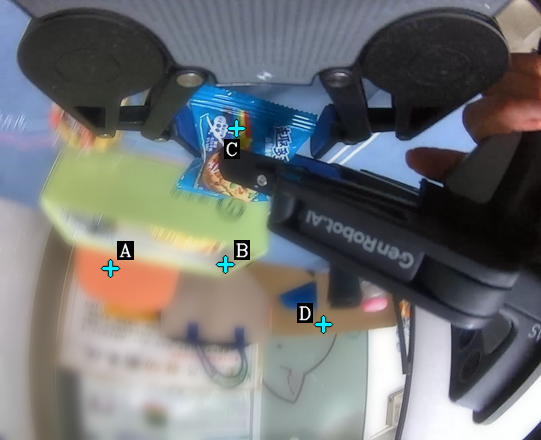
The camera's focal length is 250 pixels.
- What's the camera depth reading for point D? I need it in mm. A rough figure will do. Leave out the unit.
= 656
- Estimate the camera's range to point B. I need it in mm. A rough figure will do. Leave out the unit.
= 420
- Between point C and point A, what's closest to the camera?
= point C
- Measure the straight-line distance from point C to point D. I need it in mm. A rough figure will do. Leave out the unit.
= 668
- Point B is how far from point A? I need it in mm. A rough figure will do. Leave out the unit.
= 493
